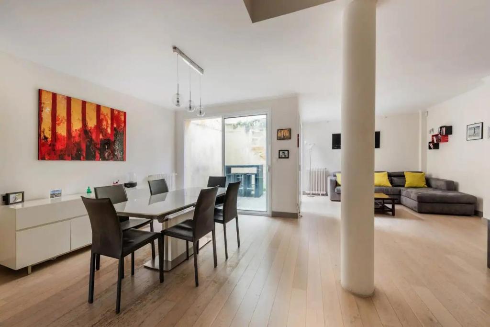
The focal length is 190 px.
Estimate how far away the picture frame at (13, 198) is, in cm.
233.6
